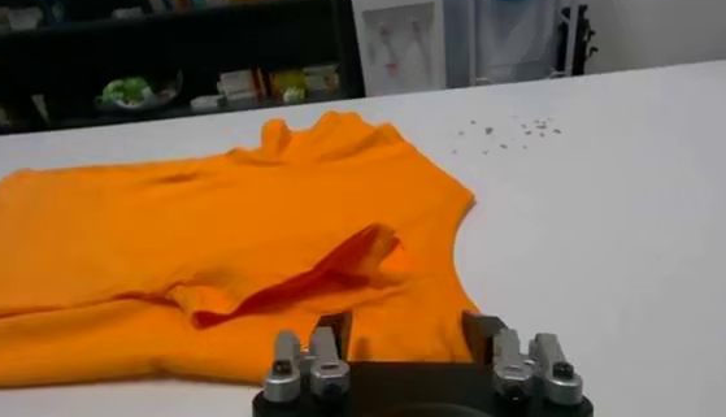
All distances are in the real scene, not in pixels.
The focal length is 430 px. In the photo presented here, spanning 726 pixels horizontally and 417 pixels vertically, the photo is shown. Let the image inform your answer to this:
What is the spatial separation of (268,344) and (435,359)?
96mm

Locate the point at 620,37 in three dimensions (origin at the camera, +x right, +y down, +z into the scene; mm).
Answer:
(1033, -688, 1684)

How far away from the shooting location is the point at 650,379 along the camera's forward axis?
0.198 m

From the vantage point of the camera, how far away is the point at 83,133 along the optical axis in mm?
688

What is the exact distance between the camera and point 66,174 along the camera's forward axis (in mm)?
535

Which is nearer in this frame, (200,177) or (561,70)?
(200,177)

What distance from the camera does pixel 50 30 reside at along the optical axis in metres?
1.750

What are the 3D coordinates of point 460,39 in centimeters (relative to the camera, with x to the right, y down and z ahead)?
(40.3, -69.4, 177.3)

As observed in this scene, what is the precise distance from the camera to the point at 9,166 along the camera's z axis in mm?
605

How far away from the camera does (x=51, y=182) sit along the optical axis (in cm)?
52.4

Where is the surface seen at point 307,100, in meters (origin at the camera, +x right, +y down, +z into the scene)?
(-0.220, -0.427, 1.745)

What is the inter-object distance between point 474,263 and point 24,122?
97.08 inches

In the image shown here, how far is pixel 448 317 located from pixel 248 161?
0.317 meters

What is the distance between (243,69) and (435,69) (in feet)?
3.057

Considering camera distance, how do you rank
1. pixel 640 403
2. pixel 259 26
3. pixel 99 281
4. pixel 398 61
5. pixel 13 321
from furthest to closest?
pixel 259 26
pixel 398 61
pixel 99 281
pixel 13 321
pixel 640 403

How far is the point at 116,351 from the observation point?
0.868 ft

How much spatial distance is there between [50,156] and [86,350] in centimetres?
45.9

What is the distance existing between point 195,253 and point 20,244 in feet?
0.619

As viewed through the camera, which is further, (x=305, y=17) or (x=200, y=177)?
(x=305, y=17)

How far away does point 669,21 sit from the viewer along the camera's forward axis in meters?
1.628

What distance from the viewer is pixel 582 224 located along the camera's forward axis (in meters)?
0.307

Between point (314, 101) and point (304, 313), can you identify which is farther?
point (314, 101)

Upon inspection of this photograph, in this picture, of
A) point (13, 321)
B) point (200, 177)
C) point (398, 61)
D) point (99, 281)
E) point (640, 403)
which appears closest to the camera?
point (640, 403)
